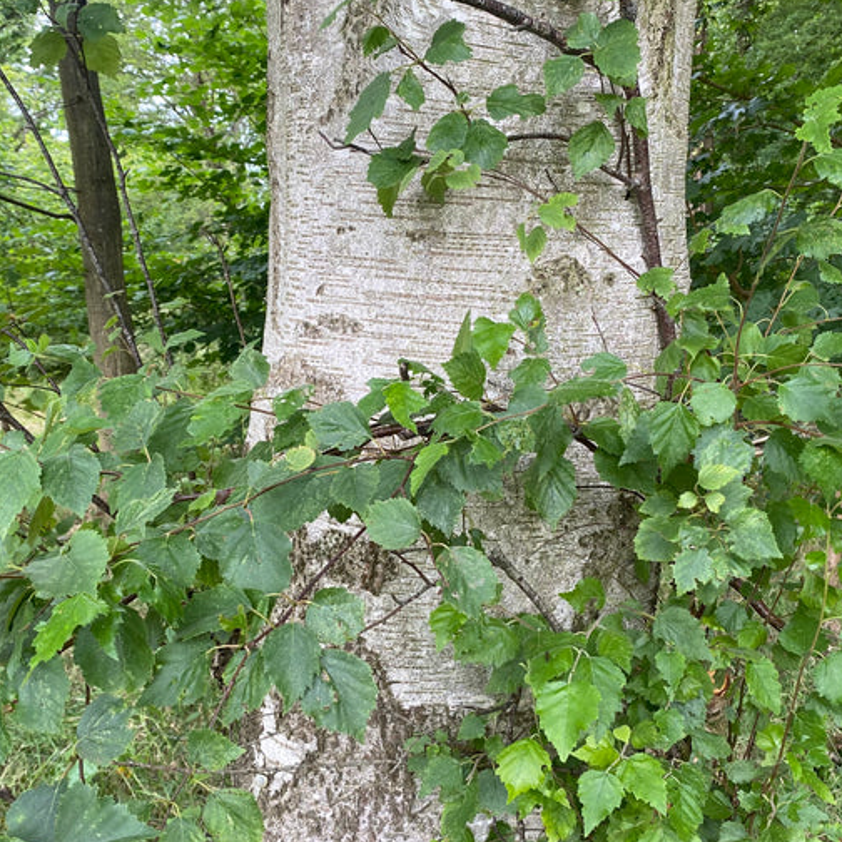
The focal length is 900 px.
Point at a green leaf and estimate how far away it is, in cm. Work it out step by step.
Pixel: (72, 831)
Opposite edges: (7, 822), (152, 836)
Span in the image = sqrt((152 - 7)^2 + (836 - 822)^2) = 146 px
Physical span: about 7.0 cm
Depth = focal length * physical span / span in the image = 900 * 7.0 / 146 = 43.2 cm
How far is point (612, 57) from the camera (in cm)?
56.1
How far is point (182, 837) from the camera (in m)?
0.486
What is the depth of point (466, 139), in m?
0.595
